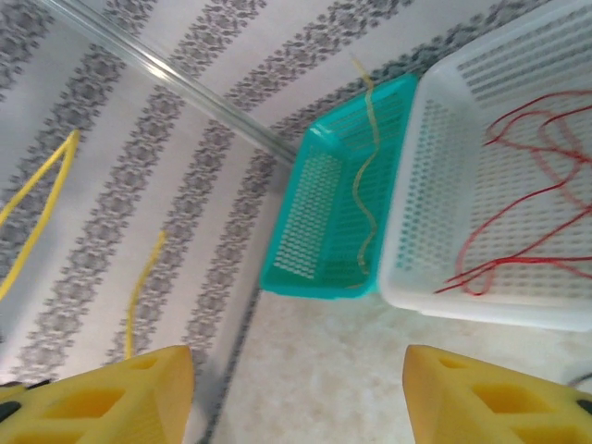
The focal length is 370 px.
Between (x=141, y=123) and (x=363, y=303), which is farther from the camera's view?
(x=141, y=123)

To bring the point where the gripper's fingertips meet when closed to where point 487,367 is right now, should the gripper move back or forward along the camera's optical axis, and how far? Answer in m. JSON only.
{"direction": "back", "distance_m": 0.017}

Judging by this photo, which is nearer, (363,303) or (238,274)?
(363,303)

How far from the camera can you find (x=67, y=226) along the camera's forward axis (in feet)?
2.19

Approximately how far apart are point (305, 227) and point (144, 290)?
0.36 metres

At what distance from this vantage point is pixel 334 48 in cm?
61.3

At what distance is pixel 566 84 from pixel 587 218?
0.18 meters

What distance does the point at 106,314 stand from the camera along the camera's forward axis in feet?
2.29

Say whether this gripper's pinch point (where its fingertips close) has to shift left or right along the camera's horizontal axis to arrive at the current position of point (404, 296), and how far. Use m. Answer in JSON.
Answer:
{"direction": "right", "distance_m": 0.116}

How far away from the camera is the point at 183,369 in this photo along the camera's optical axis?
0.285ft

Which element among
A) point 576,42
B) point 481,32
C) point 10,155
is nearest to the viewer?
point 576,42

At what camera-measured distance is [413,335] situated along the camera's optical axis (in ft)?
1.57

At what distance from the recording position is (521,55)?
441 mm

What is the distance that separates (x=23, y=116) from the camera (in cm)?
63.7

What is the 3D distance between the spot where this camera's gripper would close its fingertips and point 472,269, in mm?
387

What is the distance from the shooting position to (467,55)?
1.540 feet

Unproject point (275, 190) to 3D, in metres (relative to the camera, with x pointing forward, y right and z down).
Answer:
(0.950, -0.055, -0.093)

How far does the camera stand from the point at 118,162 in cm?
72.8

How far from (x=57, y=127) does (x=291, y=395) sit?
2.101 ft

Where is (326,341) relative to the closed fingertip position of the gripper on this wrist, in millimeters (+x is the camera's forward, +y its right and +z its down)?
(505, 48, 155)

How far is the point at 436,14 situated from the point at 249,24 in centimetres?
30.2

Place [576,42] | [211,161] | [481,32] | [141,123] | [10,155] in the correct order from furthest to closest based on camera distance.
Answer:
[211,161]
[141,123]
[10,155]
[481,32]
[576,42]

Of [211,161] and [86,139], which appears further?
[211,161]

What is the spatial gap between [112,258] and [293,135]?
495mm

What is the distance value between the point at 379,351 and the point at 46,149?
66.8cm

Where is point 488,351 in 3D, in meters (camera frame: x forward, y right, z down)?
(0.399, 0.213, 0.138)

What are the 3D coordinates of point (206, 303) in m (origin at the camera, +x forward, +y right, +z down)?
(0.822, -0.202, 0.176)
